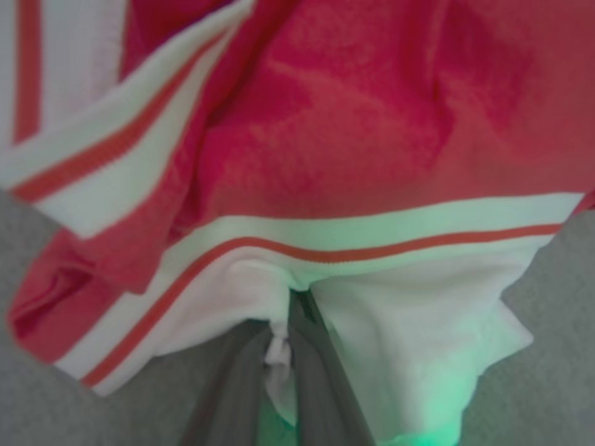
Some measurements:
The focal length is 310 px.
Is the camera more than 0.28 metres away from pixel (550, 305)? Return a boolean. false
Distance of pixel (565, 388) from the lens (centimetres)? approximately 12.1 centimetres
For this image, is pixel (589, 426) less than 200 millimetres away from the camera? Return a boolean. true
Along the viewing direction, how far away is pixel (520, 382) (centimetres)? approximately 11.3 centimetres
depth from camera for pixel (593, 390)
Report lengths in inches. approximately 5.0 inches
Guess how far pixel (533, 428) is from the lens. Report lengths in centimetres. approximately 11.2 centimetres
